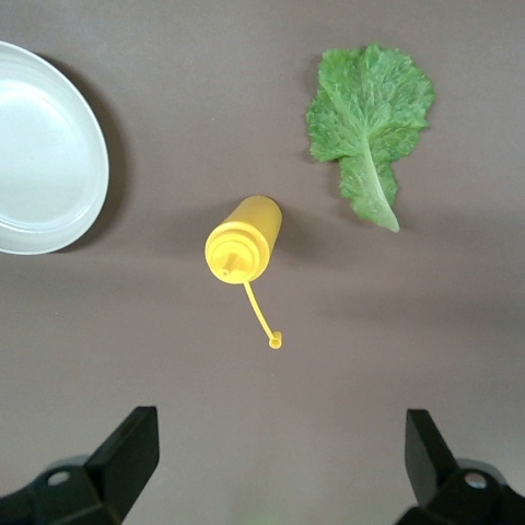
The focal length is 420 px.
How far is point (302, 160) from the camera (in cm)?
42.5
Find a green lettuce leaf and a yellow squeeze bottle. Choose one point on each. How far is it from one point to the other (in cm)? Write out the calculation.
Green lettuce leaf: pixel (365, 117), depth ~ 39.2 cm
Yellow squeeze bottle: pixel (241, 243), depth ~ 29.8 cm
Offset across the image ~ 15.7 cm
Depth offset = 39.2 - 29.8 = 9.4 cm
Total distance = sqrt(offset across the image**2 + depth offset**2) = sqrt(15.7**2 + 9.4**2) = 18.3 cm
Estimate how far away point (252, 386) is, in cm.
50.9
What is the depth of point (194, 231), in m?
0.45
